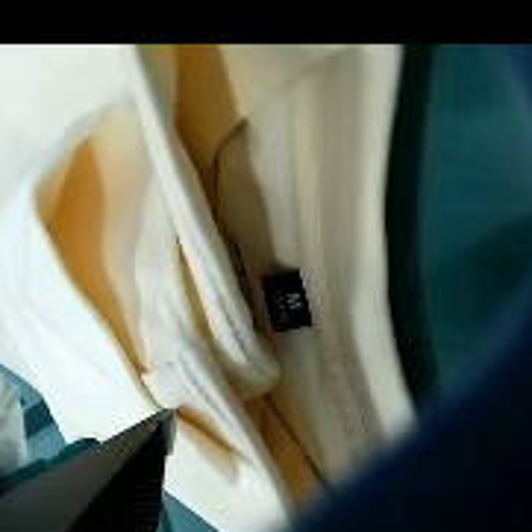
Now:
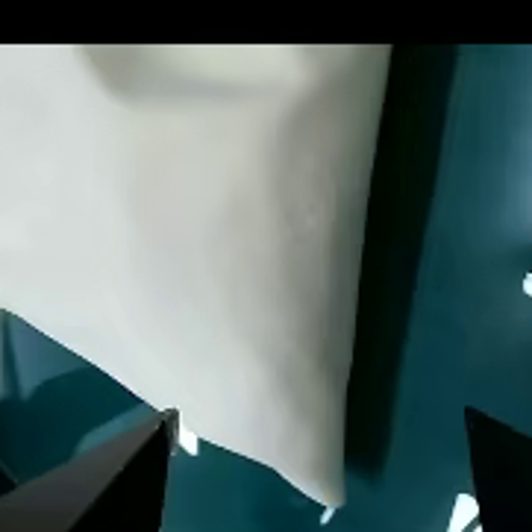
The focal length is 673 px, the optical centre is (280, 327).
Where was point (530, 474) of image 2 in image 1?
on the gripper
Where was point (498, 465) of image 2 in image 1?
on the gripper
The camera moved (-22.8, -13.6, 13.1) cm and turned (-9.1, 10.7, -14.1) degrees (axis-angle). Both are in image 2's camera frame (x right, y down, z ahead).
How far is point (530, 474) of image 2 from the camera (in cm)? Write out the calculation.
Match in image 1: it moves with the camera, so can't triangulate
Depth by eye: about 12.5 cm
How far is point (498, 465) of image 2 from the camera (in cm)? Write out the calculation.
Match in image 1: it moves with the camera, so can't triangulate
Depth by eye: about 14.1 cm
